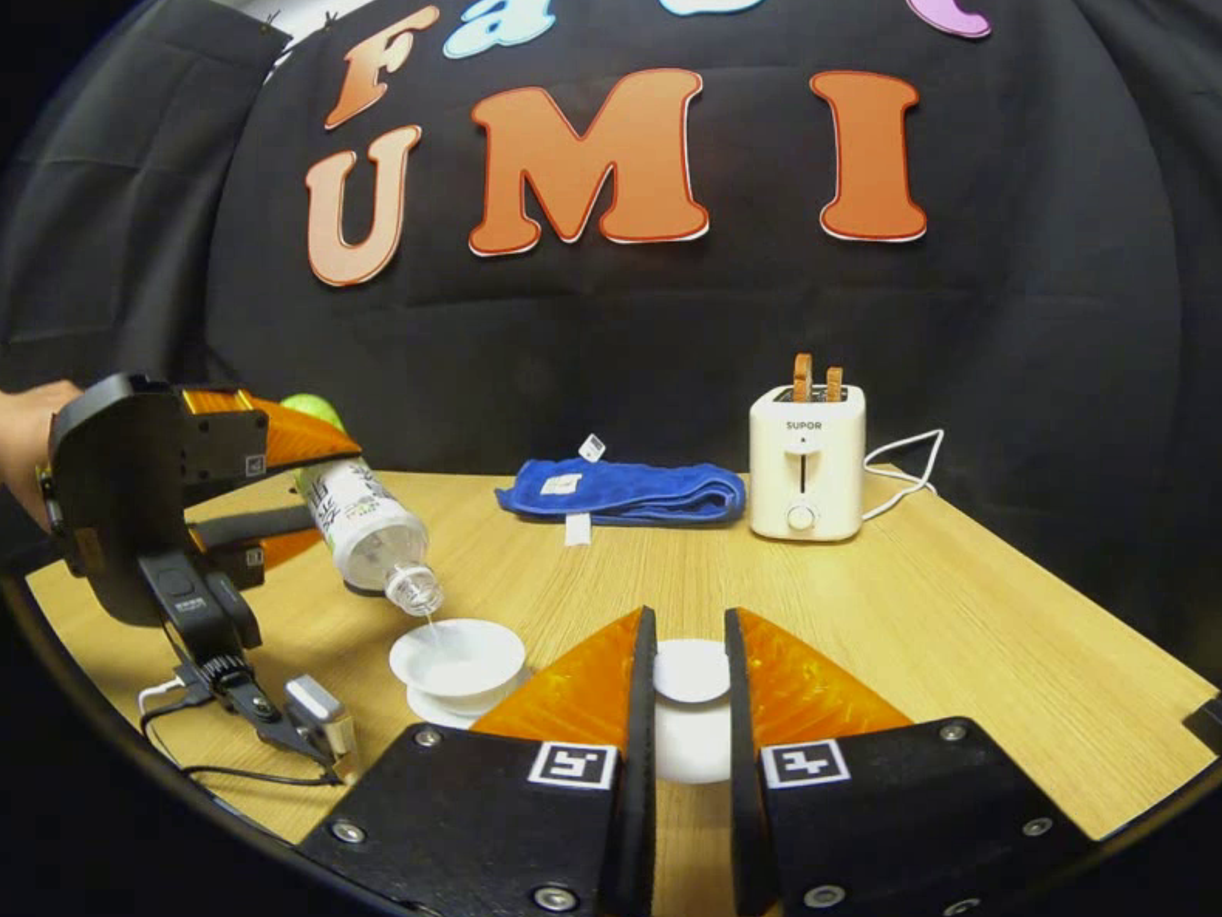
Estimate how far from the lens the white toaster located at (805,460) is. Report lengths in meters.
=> 0.465 m
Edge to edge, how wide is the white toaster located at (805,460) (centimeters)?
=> 11.4 cm
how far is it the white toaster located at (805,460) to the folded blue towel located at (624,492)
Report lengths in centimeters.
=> 24.5 cm
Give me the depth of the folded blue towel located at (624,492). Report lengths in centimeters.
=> 60.2 cm
